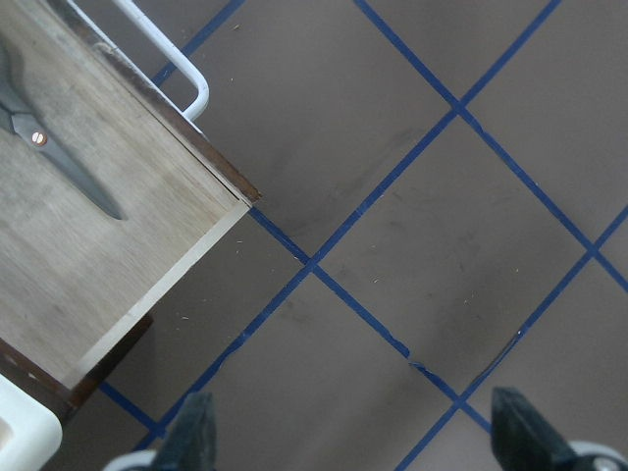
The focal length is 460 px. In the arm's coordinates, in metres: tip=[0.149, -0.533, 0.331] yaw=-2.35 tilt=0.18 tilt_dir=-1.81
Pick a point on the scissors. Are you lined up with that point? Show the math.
Scissors: at (18, 120)
Spot straight below the gripper: (282, 287)
Offset right in the image ≈ -0.201 m
Offset up in the image ≈ 0.146 m
Image right, in the arm's axes = (cos(yaw), sin(yaw)) = (cos(-2.35), sin(-2.35)) = (-0.703, -0.711)
Image up, in the arm's axes = (-sin(yaw), cos(yaw)) = (0.711, -0.703)
Move = offset right × image right + offset up × image up = -0.201 × (-0.703, -0.711) + 0.146 × (0.711, -0.703) = (0.245, 0.040) m
Target = tip + move = (0.149, -0.533) + (0.245, 0.040) = (0.394, -0.493) m
Distance to move = √(0.245² + 0.040²) = 0.248 m
Lined up (within 0.02 m)? 0.248 ≥ 0.02, so no
